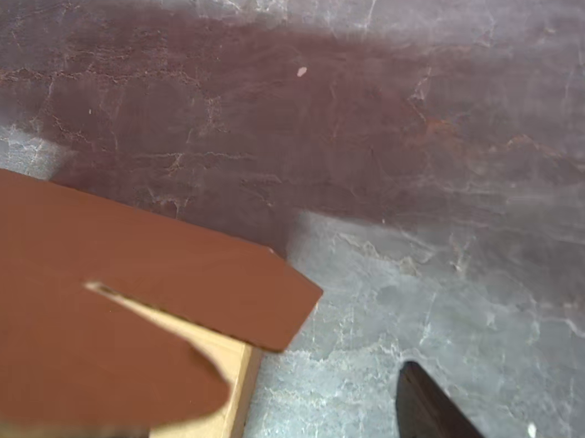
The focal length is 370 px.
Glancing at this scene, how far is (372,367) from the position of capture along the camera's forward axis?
0.752 feet

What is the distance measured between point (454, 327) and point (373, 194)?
0.083 metres

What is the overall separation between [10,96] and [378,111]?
30.5 cm

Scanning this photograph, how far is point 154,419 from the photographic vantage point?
0.093 meters

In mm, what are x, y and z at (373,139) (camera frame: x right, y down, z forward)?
(52, -50, 244)

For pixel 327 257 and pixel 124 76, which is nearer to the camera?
pixel 327 257

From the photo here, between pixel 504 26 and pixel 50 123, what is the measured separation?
0.340 meters

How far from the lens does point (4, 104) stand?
0.298 meters

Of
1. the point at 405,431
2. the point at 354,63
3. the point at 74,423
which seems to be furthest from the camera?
the point at 354,63

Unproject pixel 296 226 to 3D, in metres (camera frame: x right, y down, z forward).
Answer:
(0.002, 0.003, 0.245)

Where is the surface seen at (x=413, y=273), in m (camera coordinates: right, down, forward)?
(0.070, 0.028, 0.231)

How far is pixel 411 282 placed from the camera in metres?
0.231

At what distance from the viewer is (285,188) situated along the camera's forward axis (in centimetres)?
25.0

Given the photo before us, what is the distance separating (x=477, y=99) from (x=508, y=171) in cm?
4.6

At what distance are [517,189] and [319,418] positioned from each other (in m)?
0.169

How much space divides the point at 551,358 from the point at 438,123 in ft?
0.441

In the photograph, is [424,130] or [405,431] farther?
[424,130]

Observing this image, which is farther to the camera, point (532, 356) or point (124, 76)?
point (124, 76)

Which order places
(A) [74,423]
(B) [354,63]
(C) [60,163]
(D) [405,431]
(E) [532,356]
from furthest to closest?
(C) [60,163] → (B) [354,63] → (E) [532,356] → (D) [405,431] → (A) [74,423]

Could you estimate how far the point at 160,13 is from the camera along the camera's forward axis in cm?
28.4

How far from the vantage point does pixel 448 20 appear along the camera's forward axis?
0.245 meters

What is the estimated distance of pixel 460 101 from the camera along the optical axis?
0.238 metres

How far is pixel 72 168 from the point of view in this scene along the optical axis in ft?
0.913
